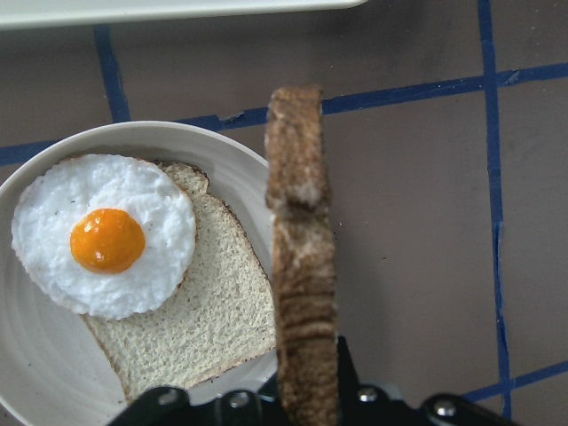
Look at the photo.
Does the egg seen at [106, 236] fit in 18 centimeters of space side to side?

Yes

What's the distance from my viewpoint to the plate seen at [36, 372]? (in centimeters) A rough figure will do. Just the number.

23

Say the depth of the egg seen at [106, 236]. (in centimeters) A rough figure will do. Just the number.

21

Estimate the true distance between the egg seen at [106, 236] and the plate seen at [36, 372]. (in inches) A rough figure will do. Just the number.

4

